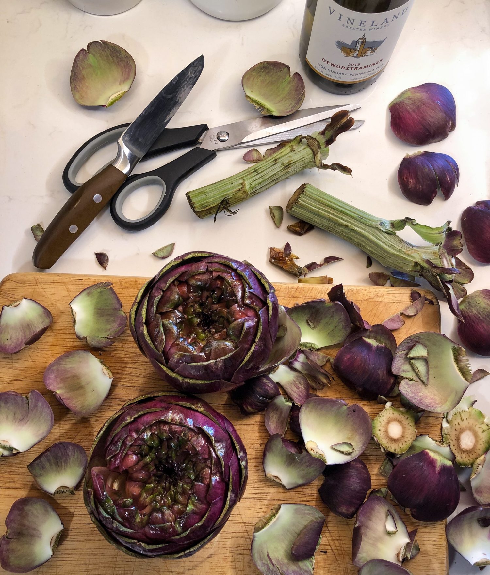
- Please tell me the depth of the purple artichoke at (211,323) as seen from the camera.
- 19 in.
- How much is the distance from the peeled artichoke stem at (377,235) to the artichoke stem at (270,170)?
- 4 in.
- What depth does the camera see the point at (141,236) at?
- 23 in.
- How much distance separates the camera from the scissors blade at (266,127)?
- 24 in.
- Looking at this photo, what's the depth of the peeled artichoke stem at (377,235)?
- 22 in.
